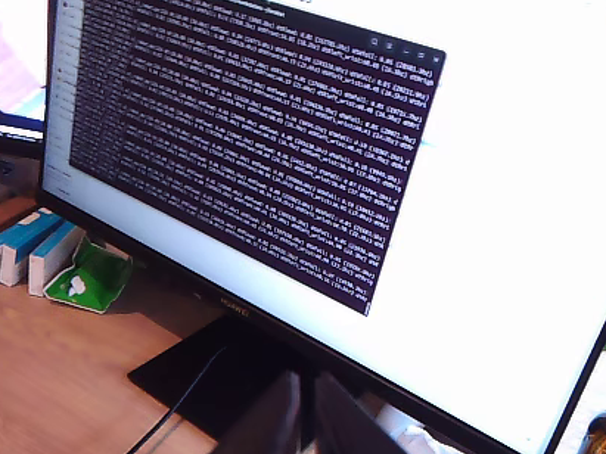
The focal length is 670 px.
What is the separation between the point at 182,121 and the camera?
577 mm

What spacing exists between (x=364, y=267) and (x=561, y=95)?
0.18 metres

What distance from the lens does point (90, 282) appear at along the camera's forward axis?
0.76 m

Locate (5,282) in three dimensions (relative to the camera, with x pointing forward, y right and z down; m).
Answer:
(0.752, -0.335, 0.063)

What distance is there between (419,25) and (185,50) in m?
0.21

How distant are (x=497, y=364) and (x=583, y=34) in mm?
219

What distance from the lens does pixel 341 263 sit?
0.52 m

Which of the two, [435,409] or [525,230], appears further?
[435,409]

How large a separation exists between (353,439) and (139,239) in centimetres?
56.2

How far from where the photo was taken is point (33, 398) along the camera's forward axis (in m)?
0.61

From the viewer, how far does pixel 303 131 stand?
513mm

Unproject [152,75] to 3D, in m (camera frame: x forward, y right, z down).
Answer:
(0.587, -0.131, -0.131)

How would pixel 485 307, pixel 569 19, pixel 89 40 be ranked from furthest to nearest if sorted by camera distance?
pixel 89 40 > pixel 485 307 > pixel 569 19

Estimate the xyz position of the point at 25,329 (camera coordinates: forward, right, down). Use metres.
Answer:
(0.691, -0.287, 0.107)

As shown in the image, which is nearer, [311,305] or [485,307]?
[485,307]

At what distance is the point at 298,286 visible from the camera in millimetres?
542

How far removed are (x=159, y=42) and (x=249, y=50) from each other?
0.10 meters

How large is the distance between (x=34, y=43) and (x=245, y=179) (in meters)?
0.34

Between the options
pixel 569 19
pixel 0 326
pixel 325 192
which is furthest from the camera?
pixel 0 326

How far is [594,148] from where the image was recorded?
0.41m

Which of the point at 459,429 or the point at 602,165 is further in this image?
the point at 459,429

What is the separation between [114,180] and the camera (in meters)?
0.64

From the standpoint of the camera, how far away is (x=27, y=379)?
2.058ft
